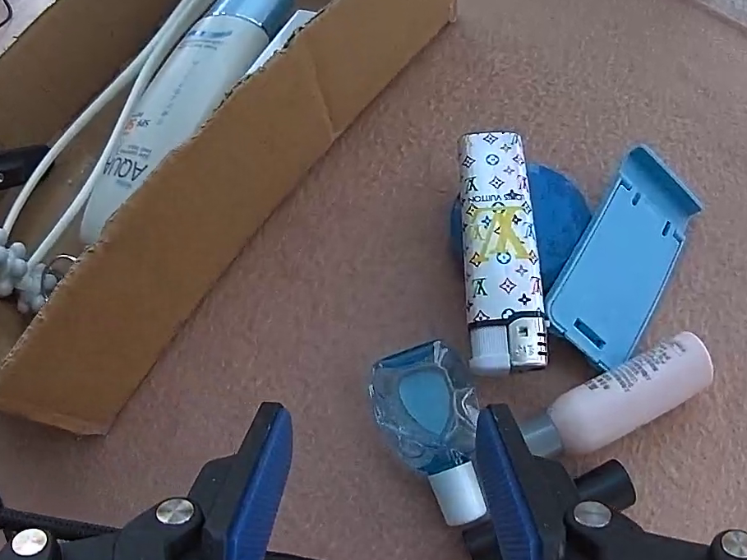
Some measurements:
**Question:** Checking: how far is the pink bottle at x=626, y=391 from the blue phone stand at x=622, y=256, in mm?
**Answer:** approx. 47mm

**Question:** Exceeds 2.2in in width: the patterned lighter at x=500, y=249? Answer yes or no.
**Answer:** no

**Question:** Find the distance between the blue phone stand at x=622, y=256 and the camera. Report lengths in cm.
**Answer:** approx. 16cm

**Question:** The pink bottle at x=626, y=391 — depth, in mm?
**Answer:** approx. 133mm

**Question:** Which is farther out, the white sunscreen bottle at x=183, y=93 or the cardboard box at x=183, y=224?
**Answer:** the white sunscreen bottle

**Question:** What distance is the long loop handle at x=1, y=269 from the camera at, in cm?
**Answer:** approx. 16cm

